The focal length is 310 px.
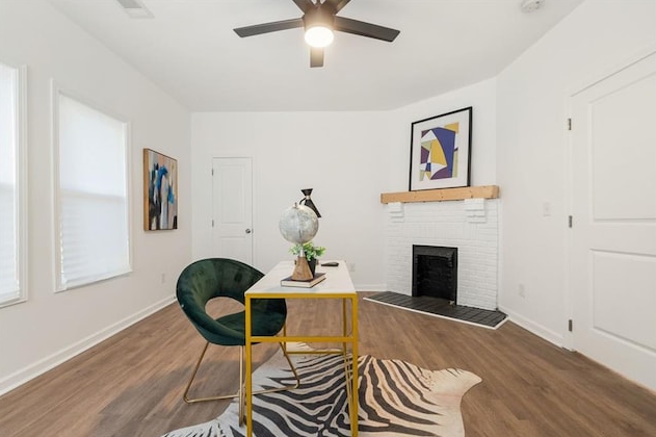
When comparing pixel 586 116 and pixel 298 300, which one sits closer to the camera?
pixel 586 116

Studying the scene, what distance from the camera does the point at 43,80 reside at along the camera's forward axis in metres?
2.23

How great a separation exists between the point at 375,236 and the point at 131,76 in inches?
139

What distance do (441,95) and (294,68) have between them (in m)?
1.98

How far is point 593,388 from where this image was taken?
1901mm

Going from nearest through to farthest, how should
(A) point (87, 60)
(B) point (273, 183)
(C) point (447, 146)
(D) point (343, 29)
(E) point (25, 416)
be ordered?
(E) point (25, 416), (D) point (343, 29), (A) point (87, 60), (C) point (447, 146), (B) point (273, 183)

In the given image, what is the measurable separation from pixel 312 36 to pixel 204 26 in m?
1.02

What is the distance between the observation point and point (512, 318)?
3.21m

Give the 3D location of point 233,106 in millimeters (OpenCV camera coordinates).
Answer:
(-1345, -1590, 4405)

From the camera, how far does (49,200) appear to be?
2.27m

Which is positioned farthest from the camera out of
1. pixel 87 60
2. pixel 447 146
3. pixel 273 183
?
pixel 273 183

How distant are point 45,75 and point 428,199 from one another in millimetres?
3875

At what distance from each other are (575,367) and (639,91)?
188 cm

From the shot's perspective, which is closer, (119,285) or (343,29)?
(343,29)

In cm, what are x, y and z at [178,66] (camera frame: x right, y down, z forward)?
(-156, -159, 322)

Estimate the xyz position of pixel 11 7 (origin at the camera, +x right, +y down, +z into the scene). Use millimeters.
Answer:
(-2050, -1366, 2017)

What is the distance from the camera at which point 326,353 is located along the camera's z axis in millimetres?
2356

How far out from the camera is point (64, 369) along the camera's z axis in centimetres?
220

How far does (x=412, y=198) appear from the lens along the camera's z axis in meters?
4.15

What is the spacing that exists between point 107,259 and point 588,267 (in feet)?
13.3

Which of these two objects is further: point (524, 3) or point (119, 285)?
point (119, 285)

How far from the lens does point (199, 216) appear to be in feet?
15.2

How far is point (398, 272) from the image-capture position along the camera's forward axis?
4.37 m
